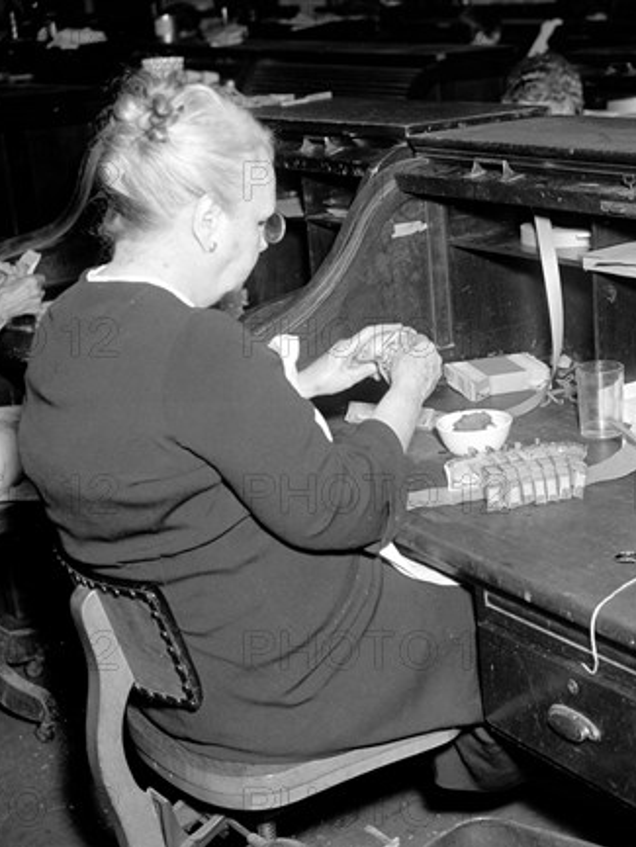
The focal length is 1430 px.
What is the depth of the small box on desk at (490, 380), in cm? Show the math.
Opposite edges: (446, 383), (549, 370)
True size ≈ 21.0 cm
Size in the image = sqrt((549 - 446)^2 + (383 - 370)^2) = 104 px
Distance from the camera = focal length * true size / size in the image = 1430 * 21.0 / 104 = 288.8 cm
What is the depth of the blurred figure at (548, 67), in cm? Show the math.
Opposite edges: (551, 18), (551, 114)
True size ≈ 28.5 cm
Size in the image = 114 - 18 = 96 px
Distance from the camera = focal length * true size / size in the image = 1430 * 28.5 / 96 = 424.5 cm
